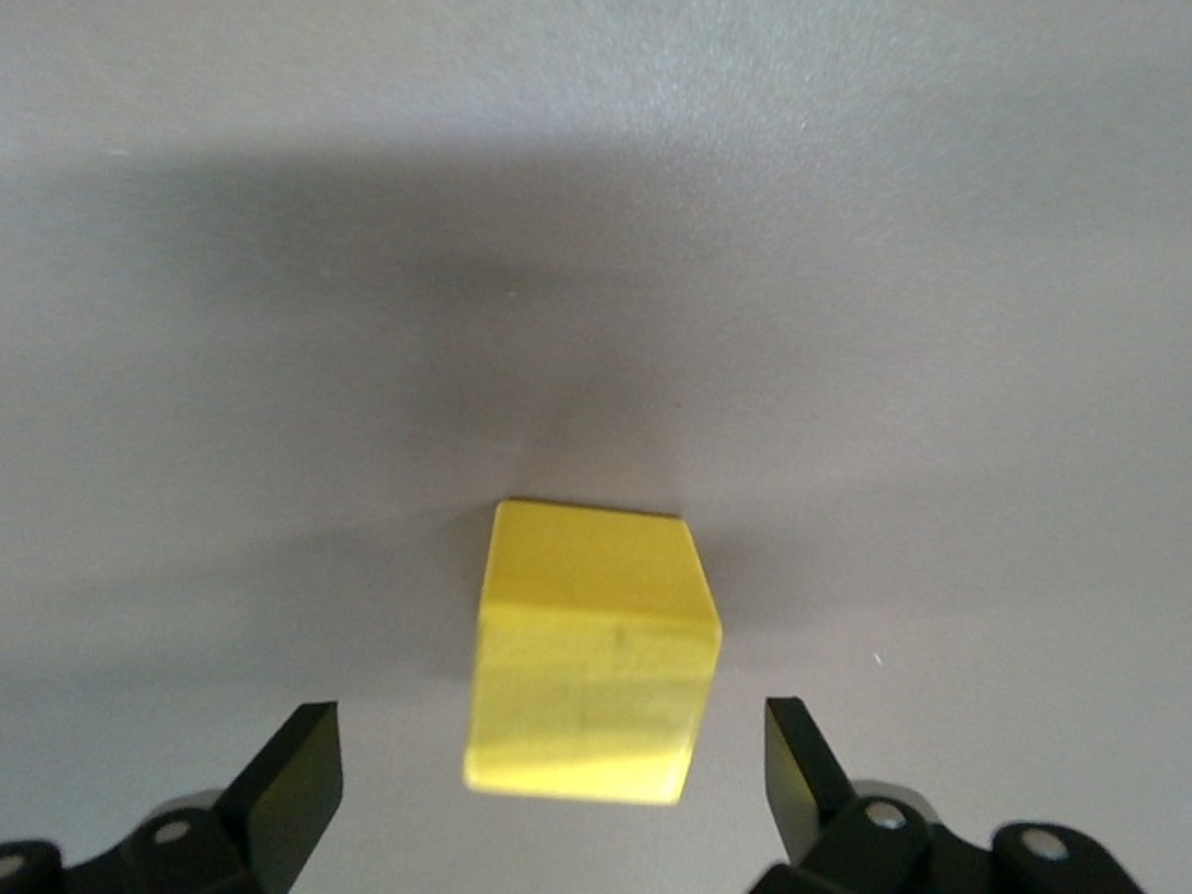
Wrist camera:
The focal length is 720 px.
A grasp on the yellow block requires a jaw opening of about 0.046 m.
